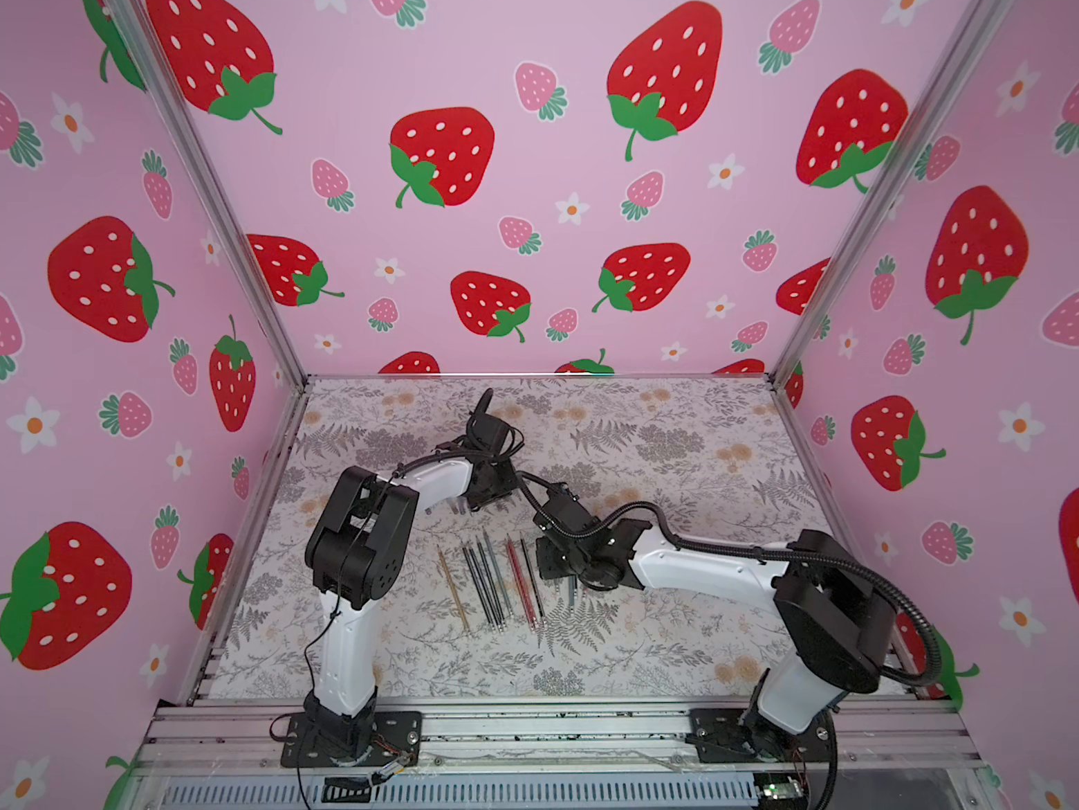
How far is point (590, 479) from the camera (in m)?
1.054
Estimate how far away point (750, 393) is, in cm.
121.8
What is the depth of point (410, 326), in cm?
117.1
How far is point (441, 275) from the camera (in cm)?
107.2
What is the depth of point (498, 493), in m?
0.923
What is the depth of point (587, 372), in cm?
129.4
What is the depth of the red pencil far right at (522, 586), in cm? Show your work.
Actual size ≈ 17.6 cm
Edge pixels: (508, 538), (535, 633)
Apparent size = √((535 - 508)² + (633 - 538)²) = 99 px
Focal length ≈ 500 px
Distance = focal length · actual size / apparent size = 500 · 17.6 / 99 = 88.9 cm
